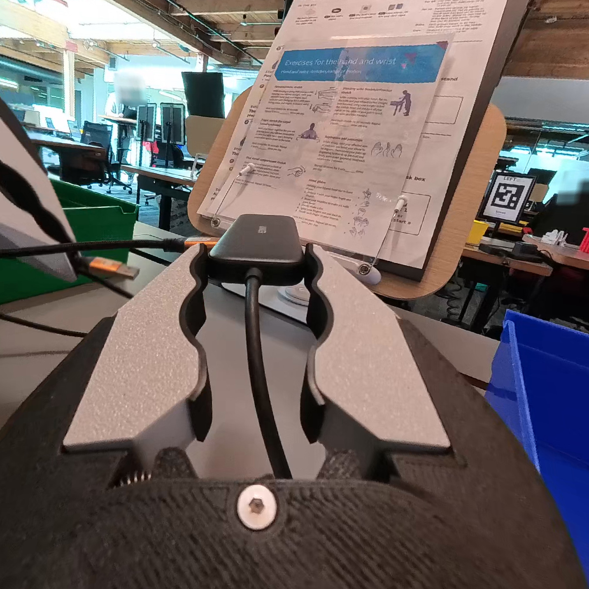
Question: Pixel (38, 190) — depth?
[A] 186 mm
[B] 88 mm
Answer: A

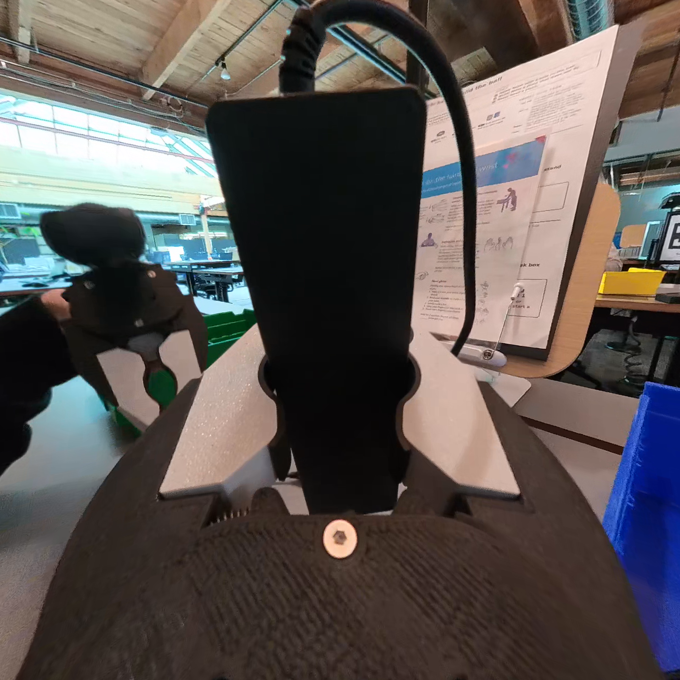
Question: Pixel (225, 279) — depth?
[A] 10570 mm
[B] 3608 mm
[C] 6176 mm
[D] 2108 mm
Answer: B

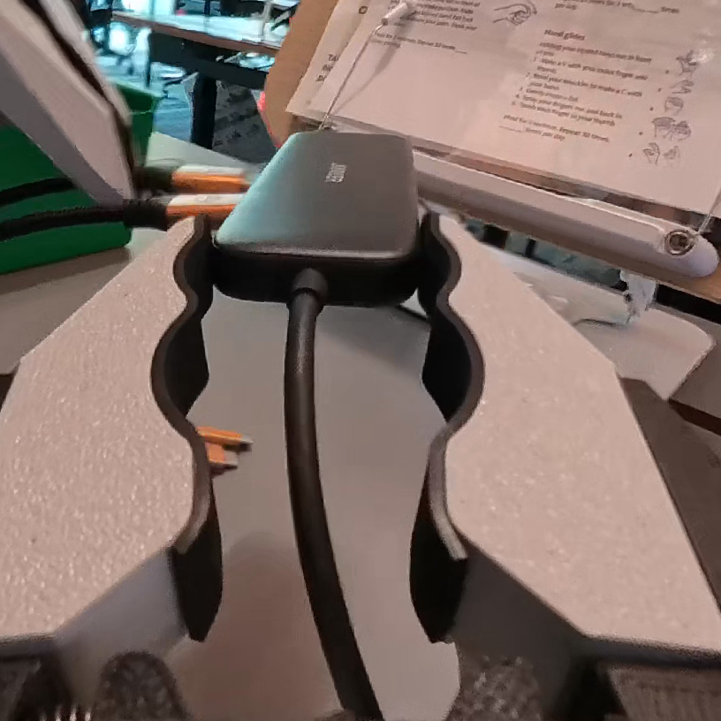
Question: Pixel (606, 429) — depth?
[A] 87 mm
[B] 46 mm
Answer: A

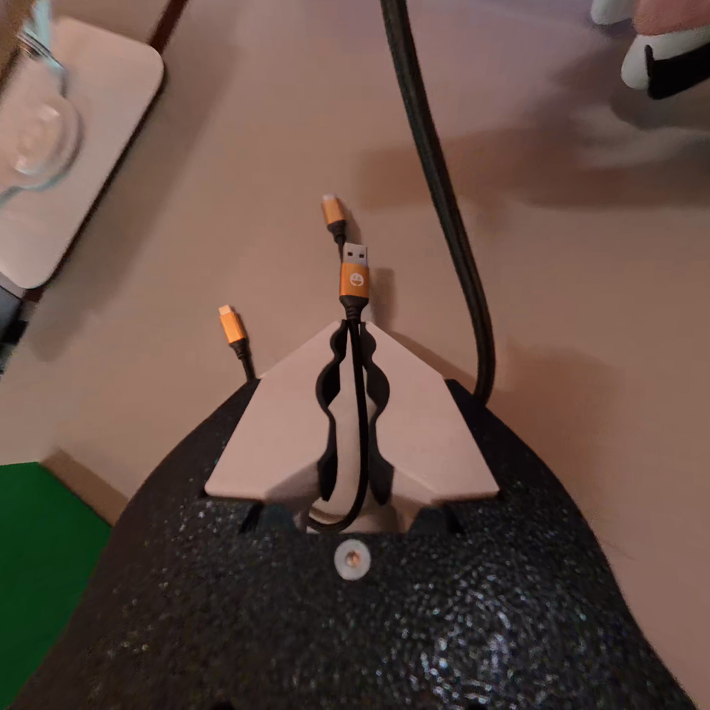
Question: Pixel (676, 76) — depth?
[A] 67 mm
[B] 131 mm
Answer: B

